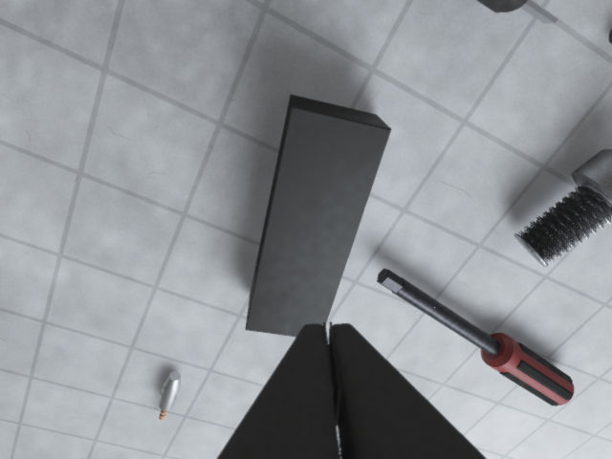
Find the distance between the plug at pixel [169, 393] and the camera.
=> Around 8.3 inches.
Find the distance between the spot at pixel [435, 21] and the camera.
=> Around 5.4 inches.
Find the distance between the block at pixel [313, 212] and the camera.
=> Around 5.6 inches.
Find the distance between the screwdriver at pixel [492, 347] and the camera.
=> Around 7.8 inches.
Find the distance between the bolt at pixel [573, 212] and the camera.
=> Around 6.1 inches.
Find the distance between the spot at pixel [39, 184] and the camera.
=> Around 6.2 inches.
